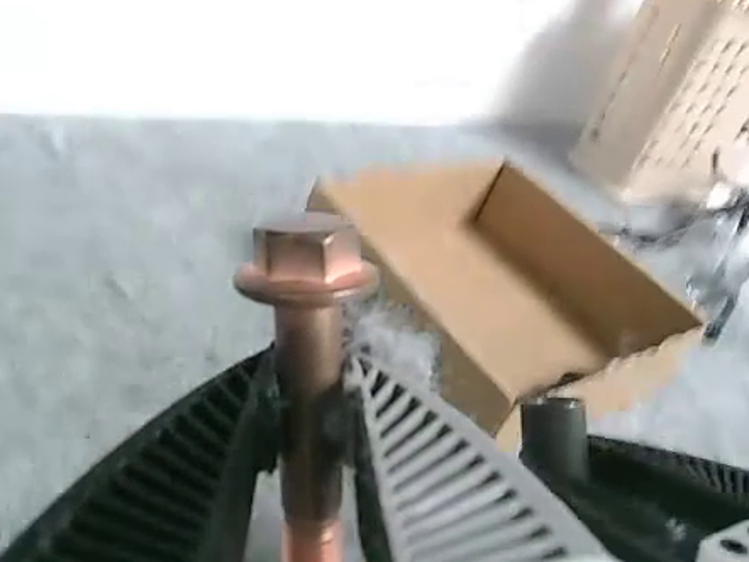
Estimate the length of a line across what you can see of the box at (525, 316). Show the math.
Actual size ≈ 17.9 cm
Edges: (359, 175), (628, 404)
Size in pixels = √((628 - 359)² + (404 - 175)²) = 353 px
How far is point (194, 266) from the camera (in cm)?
39.2
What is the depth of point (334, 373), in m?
0.118
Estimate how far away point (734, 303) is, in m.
0.508
